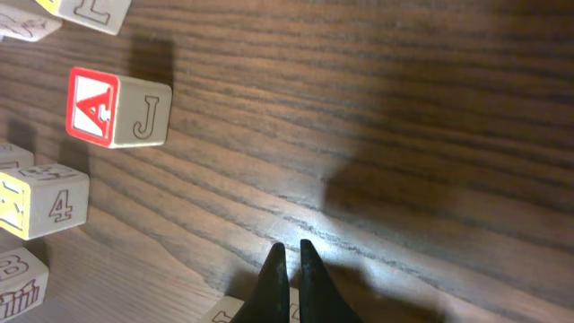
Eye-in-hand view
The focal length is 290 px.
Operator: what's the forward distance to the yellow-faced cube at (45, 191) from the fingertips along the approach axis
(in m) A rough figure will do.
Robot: 0.06 meters
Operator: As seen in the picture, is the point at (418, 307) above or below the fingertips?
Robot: below
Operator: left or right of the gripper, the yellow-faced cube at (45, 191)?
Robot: left
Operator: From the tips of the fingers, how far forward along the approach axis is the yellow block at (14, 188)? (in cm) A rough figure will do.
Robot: 5 centimeters
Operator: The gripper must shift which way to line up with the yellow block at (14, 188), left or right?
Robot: left
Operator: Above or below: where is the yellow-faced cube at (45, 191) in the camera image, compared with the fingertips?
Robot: above
